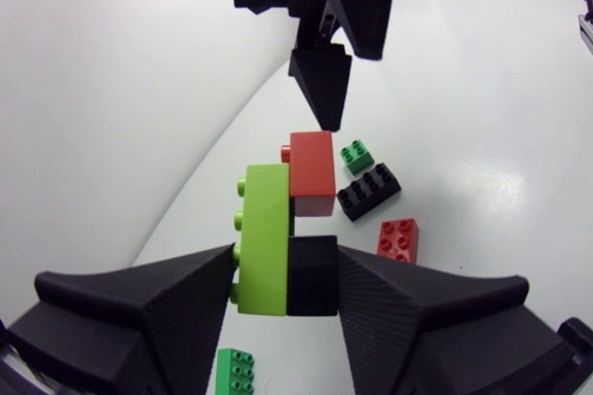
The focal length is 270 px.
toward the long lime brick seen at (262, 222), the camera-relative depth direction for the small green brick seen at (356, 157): closer
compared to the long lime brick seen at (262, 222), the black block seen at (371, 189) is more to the right in this shot.
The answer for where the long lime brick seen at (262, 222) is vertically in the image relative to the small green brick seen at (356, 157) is down.
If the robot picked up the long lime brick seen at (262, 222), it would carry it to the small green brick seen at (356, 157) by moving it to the right in the frame.
